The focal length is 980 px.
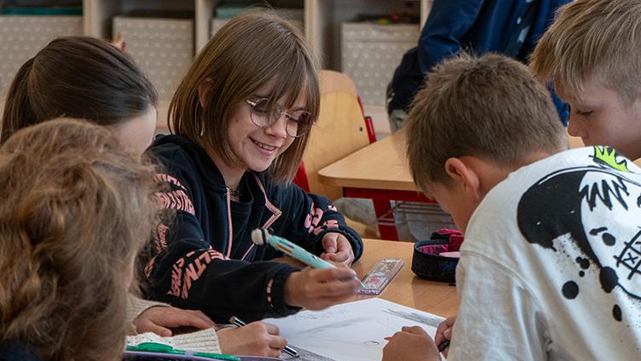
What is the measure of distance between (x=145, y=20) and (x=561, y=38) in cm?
384

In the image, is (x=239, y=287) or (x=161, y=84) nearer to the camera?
(x=239, y=287)

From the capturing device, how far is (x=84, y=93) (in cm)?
155

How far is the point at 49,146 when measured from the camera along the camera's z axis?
0.91 meters

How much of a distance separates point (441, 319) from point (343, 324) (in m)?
0.15

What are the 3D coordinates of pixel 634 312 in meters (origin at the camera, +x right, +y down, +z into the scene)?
(0.31, 0.13, 0.98)

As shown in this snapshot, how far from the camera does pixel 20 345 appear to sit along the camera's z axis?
88 cm

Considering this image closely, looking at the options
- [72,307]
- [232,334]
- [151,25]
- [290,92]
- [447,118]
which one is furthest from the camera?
[151,25]

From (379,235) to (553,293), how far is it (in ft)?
7.03

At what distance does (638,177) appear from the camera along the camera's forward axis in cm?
110

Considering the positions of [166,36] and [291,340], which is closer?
[291,340]

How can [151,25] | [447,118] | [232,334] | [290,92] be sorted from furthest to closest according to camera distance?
[151,25]
[290,92]
[232,334]
[447,118]

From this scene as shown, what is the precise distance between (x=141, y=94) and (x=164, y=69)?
12.3 feet

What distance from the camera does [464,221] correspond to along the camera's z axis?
1144mm

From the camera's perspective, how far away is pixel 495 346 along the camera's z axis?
0.98 m

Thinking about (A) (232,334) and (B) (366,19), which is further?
(B) (366,19)

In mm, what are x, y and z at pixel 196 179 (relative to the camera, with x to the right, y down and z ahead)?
(-216, -2, 1712)

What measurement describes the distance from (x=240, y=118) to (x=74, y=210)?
35.6 inches

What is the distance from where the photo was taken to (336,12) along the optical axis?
5405 millimetres

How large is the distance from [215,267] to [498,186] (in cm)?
60

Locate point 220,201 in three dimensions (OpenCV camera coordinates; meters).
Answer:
(-0.18, 0.04, 1.76)

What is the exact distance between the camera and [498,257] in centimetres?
98

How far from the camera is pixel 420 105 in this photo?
3.80 ft
